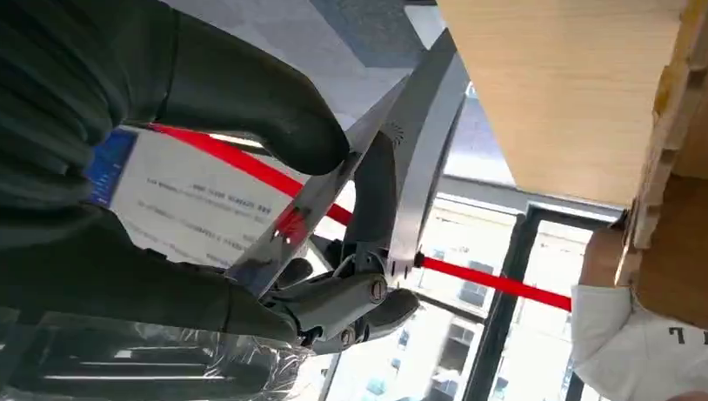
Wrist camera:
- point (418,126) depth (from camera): 119.1 cm
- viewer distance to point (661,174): 11.6 cm
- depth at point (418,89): 124.1 cm
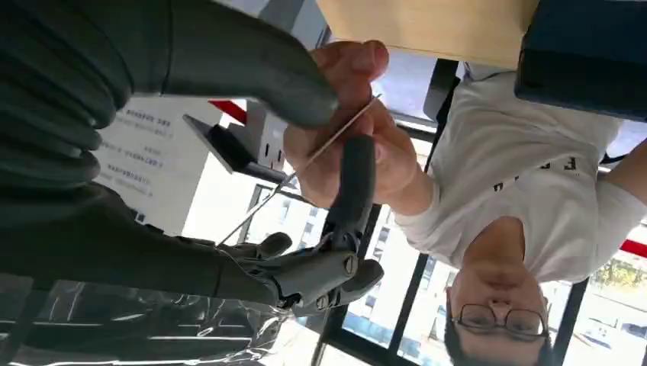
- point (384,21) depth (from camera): 49.2 cm
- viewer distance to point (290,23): 117.4 cm
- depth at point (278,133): 114.0 cm
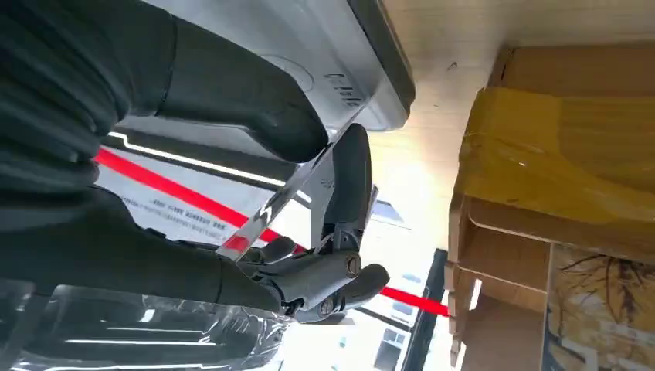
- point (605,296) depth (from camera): 9.0 cm
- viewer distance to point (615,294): 8.9 cm
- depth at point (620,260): 9.2 cm
